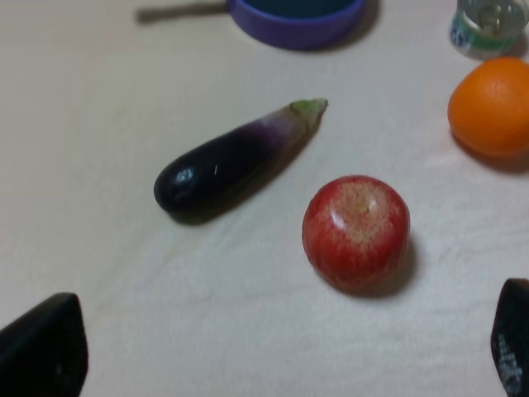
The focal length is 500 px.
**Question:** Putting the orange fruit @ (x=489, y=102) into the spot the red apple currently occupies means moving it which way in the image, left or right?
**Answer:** left

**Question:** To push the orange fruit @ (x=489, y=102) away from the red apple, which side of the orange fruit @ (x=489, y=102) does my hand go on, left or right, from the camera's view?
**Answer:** left

